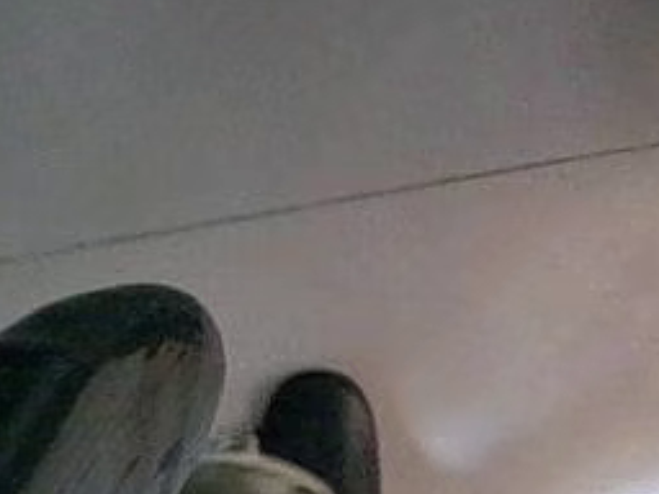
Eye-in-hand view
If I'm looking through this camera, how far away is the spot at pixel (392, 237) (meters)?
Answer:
0.614
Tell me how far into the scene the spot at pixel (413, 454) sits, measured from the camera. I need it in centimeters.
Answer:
61.5
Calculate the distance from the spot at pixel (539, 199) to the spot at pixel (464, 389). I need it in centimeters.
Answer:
12.2
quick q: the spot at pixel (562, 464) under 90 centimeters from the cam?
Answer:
yes
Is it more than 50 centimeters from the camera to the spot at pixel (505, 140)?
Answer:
yes
